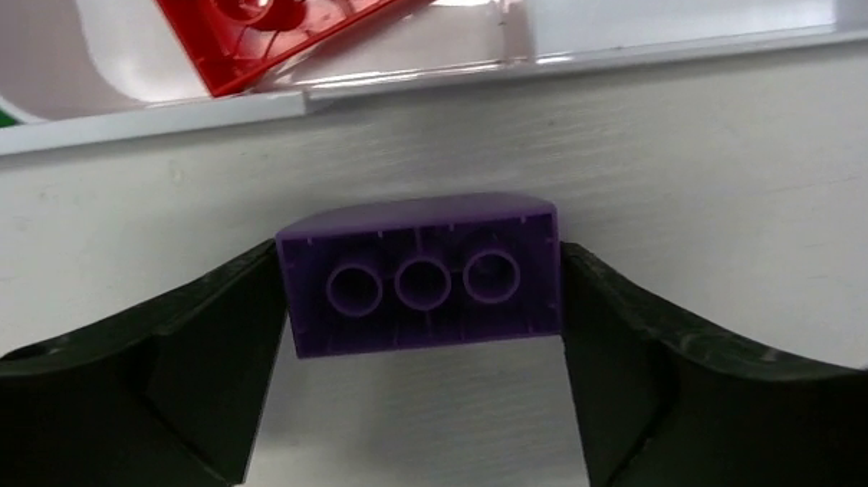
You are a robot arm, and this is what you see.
Q1. Robot gripper question: is the white tray at x=423, y=39 within 30 millimetres of the fingertips in a straight line?
[1] Yes
[2] No
A1. [2]

Q2. Hey, the place where the purple lego at x=418, y=275 is: how would the white tray at x=423, y=39 have to move to get there, in the camera's left/right, up/down and forward/back?
[1] left: 1 millimetre / up: 55 millimetres / back: 8 millimetres
[2] left: 1 millimetre / down: 55 millimetres / back: 8 millimetres
A2. [2]

